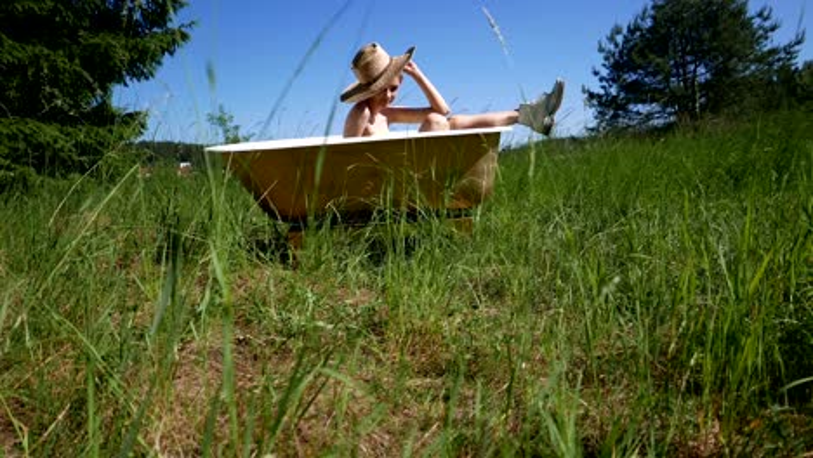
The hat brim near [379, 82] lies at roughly 3.787 metres from the camera.
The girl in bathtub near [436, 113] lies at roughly 4.009 metres from the camera.
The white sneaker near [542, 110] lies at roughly 3.790 metres from the camera.
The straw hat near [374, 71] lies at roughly 3.796 metres from the camera.
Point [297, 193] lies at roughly 3.316 metres from the camera.
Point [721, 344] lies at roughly 1.921 metres from the camera.
